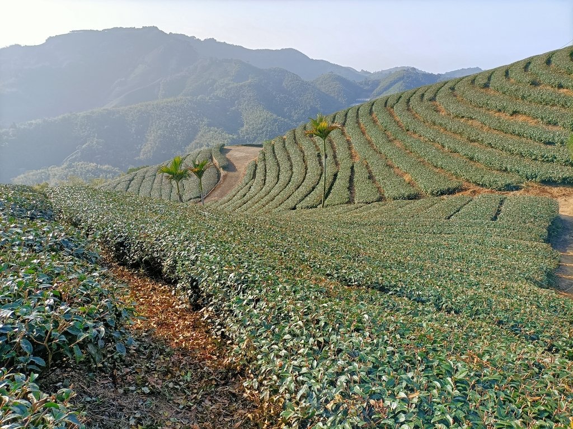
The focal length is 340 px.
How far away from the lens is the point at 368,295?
18.4 ft

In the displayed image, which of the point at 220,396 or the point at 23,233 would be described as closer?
the point at 220,396

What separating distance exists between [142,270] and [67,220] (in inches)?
182

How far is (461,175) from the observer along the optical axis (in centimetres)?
2512

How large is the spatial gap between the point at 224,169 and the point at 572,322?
39.6 meters

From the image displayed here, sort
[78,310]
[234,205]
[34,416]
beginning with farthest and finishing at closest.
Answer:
[234,205]
[78,310]
[34,416]

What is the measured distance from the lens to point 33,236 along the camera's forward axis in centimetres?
529

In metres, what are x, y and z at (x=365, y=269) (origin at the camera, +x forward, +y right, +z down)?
(7.56, 1.77, 1.23)

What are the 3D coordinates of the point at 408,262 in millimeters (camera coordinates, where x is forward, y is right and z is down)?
(9336, 3359, 1336)

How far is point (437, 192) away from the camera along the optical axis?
24.2 meters

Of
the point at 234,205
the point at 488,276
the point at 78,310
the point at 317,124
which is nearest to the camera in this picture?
the point at 78,310

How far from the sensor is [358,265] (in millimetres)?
7836

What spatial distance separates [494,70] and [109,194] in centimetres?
4443

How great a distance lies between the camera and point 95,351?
122 inches

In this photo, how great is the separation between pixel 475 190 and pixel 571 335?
20.4 m

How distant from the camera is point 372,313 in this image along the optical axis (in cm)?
426

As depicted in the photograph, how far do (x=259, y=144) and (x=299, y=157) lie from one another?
22.9m

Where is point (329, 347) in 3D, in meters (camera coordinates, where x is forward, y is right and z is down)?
(3.44, 0.44, 1.35)

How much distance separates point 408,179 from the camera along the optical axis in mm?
27062

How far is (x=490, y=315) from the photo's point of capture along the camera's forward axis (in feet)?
20.4

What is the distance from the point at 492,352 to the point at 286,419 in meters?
2.42

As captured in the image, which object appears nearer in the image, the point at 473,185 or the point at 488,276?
the point at 488,276
